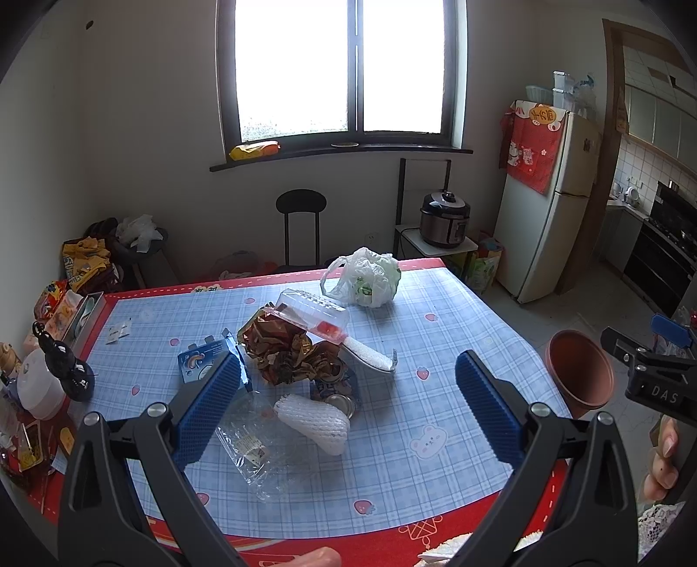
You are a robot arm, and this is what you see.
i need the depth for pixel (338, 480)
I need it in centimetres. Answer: Estimated at 32.2 centimetres.
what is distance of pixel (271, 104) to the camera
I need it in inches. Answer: Depth: 45.5 inches.
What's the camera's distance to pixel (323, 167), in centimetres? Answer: Pixel (323, 167) sits about 132.6 centimetres away.
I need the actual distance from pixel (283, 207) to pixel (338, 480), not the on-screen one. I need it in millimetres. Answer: It comes to 1167 millimetres.
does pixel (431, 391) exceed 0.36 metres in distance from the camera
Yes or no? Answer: yes
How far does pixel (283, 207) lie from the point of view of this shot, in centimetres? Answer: Roughly 124.0 centimetres from the viewpoint.
